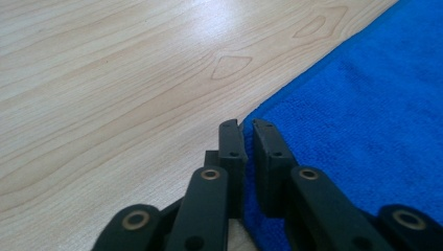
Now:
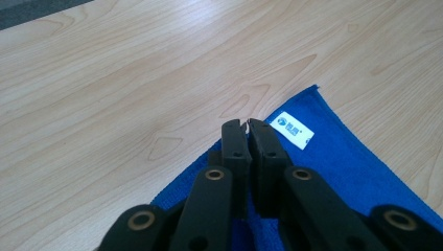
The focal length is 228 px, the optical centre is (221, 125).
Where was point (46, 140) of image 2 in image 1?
[85, 58]
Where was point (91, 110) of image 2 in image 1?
[137, 29]
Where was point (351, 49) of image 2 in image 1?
out of view
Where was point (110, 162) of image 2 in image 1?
[164, 81]
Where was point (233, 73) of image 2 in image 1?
out of view
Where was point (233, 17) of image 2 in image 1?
out of view
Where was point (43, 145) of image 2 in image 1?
[81, 64]
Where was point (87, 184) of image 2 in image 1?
[136, 105]
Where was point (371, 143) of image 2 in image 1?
out of view
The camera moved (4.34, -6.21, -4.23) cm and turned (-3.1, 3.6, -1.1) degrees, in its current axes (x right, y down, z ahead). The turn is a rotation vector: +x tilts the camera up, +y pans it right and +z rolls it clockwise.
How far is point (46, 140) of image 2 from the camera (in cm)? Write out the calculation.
Same point in image 1: (85, 58)
Lens distortion: small
With the camera's turn undone = (85, 58) rotated by (3.1, -3.6, 1.1) degrees = (64, 38)
Shift in y = 38 - 140 = -102 px
Pixels from centre = 38 - 125 = -87 px
Depth = (focal length · move down - pixels from centre · move ahead) / shift = (228 · (-6.21) - (-87) · (-4.23)) / (-102) = (-1415.88 - 368.01) / (-102) = -1783.89 / (-102) = 17.5 cm
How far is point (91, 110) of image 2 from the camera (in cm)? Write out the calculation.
Same point in image 1: (137, 29)
Lens distortion: small
With the camera's turn undone = (137, 29) rotated by (3.1, -3.6, 1.1) degrees = (120, 10)
Shift in y = 10 - 110 = -100 px
Pixels from centre = 10 - 125 = -115 px
Depth = (focal length · move down - pixels from centre · move ahead) / shift = (228 · (-6.21) - (-115) · (-4.23)) / (-100) = (-1415.88 - 486.45) / (-100) = -1902.33 / (-100) = 19.0 cm
